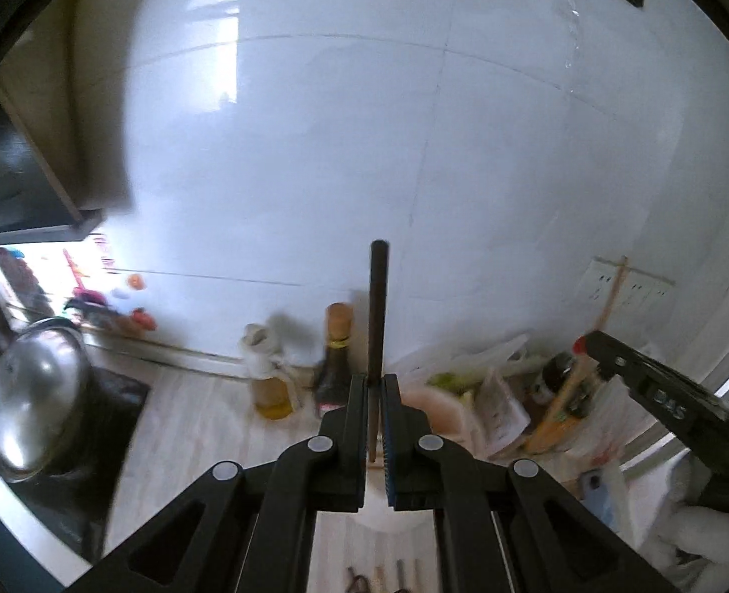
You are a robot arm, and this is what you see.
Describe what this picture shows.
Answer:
A black gripper holds a long, thin, dark stick-like object over a kitchen counter with bottles, a pan with a lid and plastic bags against a pale tiled wall, while part of another robot arm shows on the right.
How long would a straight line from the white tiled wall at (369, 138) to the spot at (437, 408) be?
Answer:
0.288 meters
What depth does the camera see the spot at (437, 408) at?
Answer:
0.316 meters
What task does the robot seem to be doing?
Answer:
Handling a stick-like kitchen utensil
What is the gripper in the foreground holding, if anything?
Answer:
A long, thin, dark stick-like object
